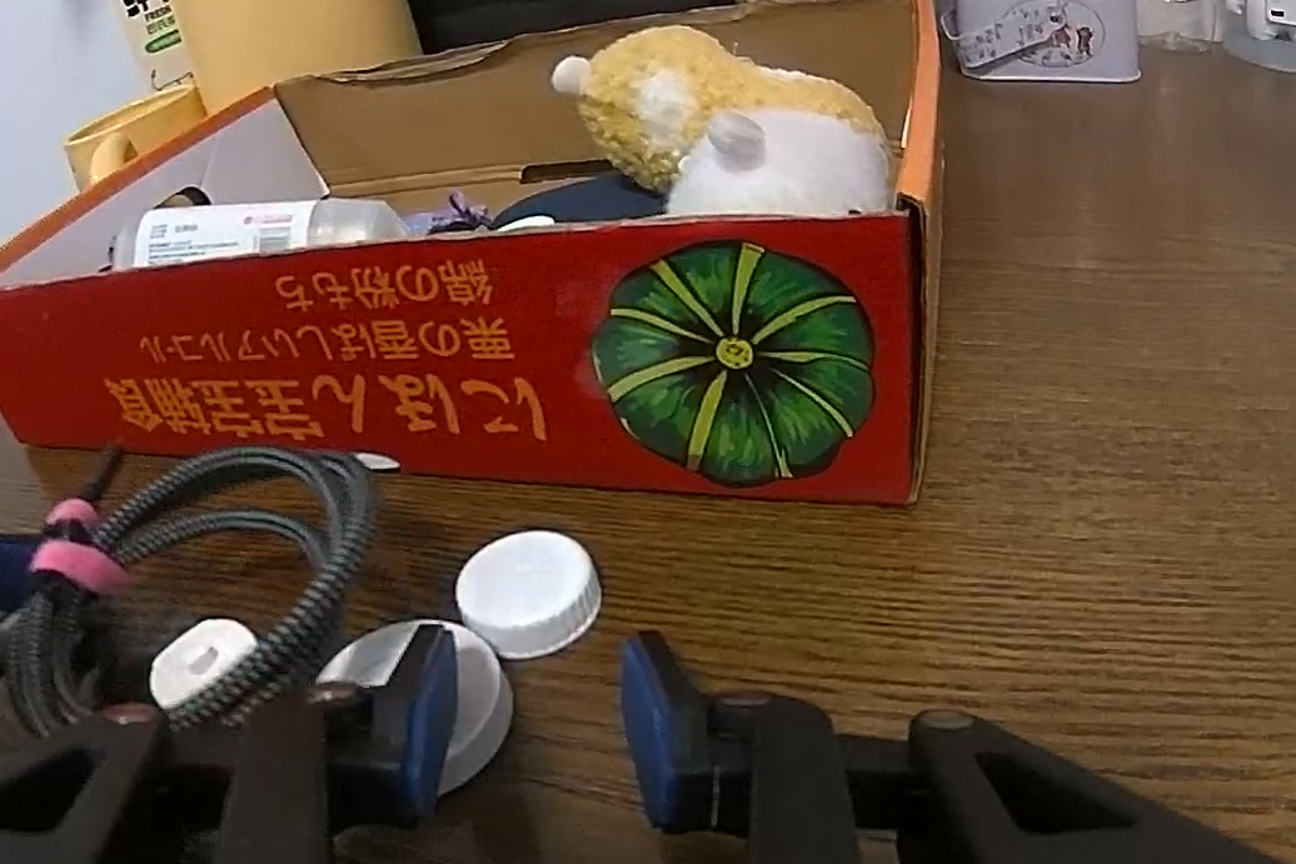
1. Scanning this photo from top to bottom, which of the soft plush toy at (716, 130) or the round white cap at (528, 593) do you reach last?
The round white cap
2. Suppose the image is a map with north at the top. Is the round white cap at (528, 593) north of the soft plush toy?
No
